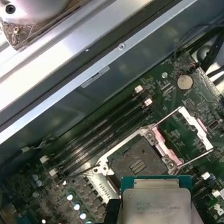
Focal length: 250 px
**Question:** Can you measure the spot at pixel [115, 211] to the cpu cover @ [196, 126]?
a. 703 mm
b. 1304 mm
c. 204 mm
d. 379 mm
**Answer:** c

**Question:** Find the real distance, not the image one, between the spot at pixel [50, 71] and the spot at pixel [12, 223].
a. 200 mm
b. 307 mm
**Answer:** a

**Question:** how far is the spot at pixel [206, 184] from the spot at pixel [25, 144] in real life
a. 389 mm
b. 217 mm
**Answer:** b

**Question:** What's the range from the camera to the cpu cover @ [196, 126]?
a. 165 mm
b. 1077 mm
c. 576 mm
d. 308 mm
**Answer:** d

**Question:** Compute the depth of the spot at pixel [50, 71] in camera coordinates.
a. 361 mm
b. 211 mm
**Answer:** a

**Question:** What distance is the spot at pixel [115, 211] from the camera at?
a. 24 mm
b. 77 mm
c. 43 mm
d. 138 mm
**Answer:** d

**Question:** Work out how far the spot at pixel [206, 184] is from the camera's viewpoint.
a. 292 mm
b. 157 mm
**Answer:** a

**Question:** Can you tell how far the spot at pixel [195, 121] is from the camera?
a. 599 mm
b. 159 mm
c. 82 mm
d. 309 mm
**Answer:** d

